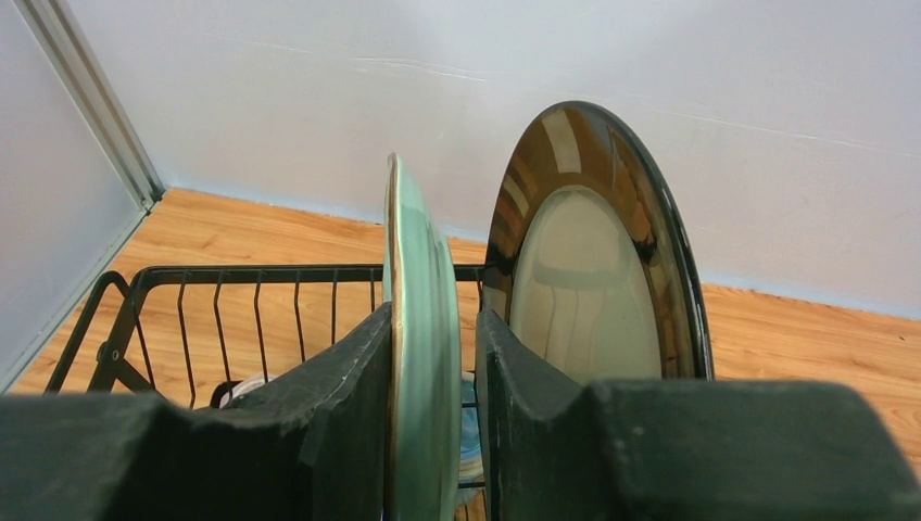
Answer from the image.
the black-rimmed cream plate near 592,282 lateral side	Right.
